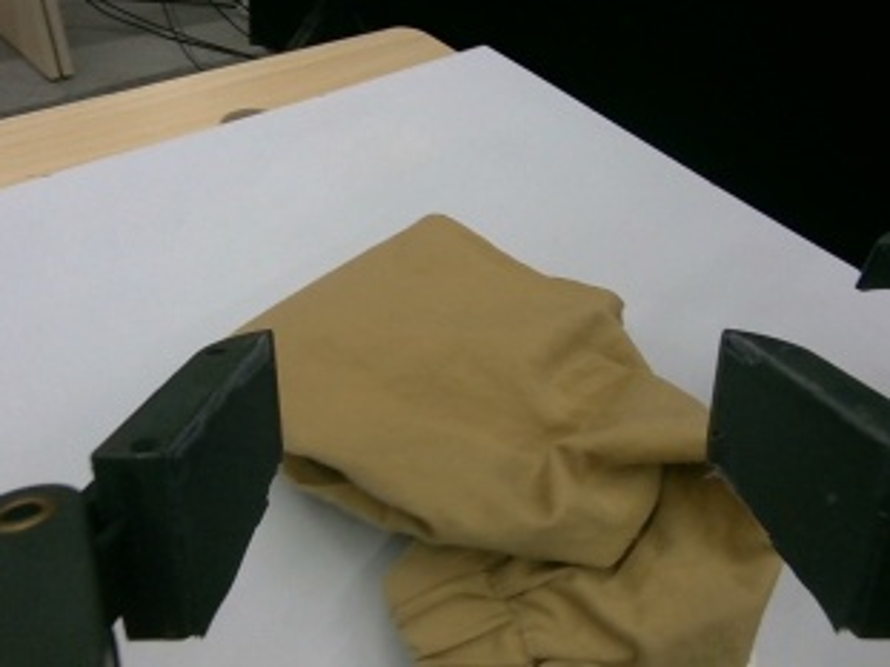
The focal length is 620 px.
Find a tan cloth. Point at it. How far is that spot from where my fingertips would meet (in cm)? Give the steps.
Where the fingertips would meet: pixel (502, 359), depth ≈ 11.2 cm
Tan cloth: pixel (485, 425), depth ≈ 24.9 cm
Ahead = object depth - fingertip depth = 24.9 - 11.2 = 13.7 cm
Right of the fingertips ≈ 0.6 cm
Down from the fingertips ≈ 3.5 cm
Total distance = √(ahead² + right² + down²) = √(13.7² + 0.6² + 3.5²) = 14.2 cm
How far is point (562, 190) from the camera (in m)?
0.455
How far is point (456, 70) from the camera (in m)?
0.552
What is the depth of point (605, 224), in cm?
43.6
